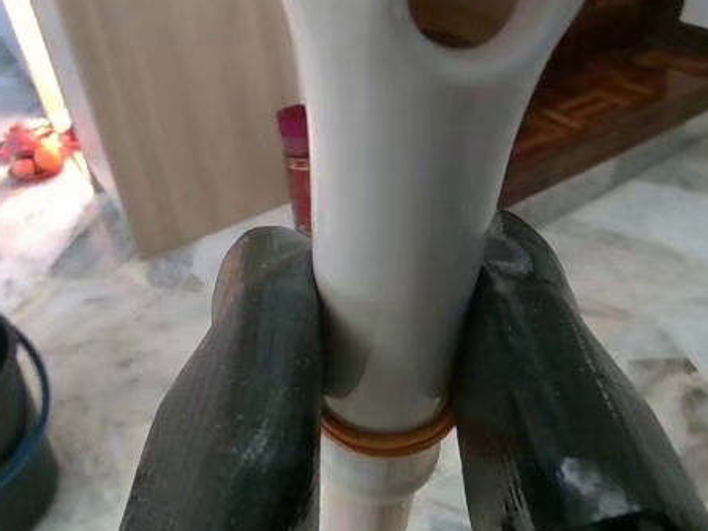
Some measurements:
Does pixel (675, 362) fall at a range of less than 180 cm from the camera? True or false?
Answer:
True
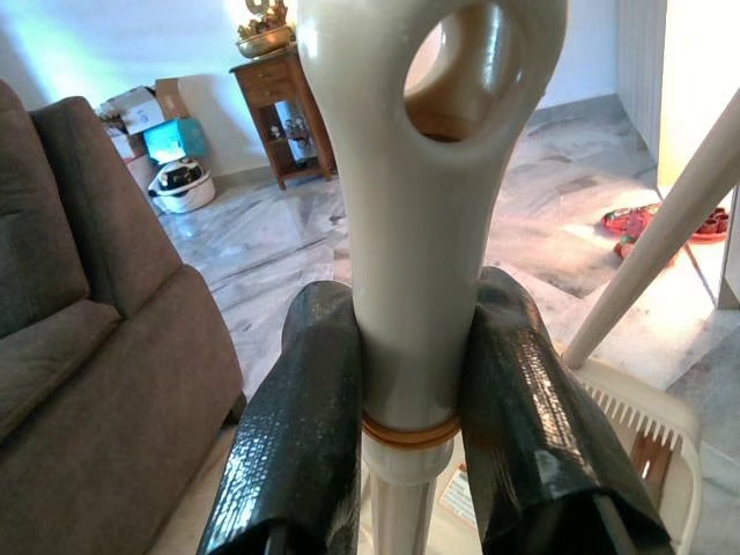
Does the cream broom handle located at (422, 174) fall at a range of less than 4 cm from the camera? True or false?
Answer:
False
